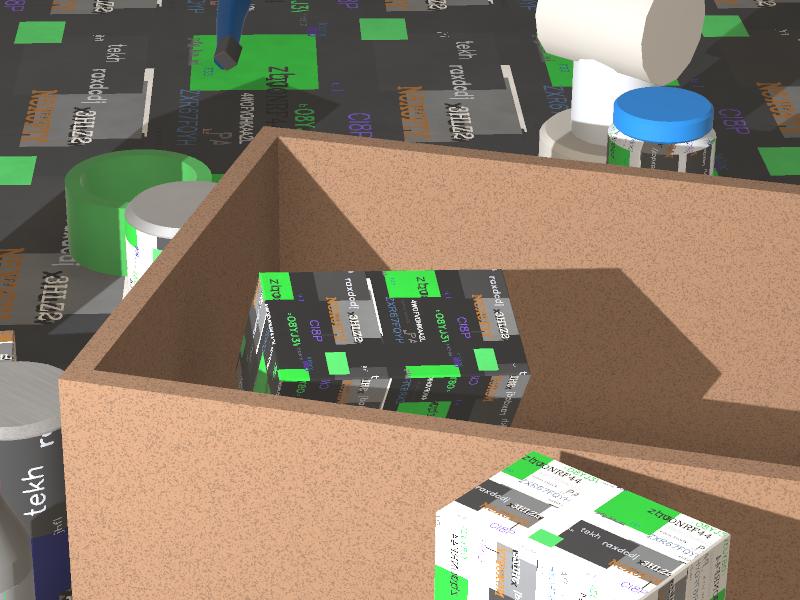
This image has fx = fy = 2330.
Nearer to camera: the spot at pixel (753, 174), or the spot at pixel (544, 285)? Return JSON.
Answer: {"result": "spot at pixel (544, 285)"}
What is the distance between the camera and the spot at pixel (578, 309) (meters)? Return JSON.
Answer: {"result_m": 1.3}
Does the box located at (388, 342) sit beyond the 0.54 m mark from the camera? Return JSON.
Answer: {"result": true}
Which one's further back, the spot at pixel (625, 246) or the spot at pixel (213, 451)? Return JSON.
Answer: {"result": "spot at pixel (625, 246)"}
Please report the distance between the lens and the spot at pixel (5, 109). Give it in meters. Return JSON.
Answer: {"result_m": 1.7}
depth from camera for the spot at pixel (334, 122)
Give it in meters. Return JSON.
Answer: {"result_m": 1.7}
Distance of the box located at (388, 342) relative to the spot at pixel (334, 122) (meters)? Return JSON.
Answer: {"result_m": 0.6}
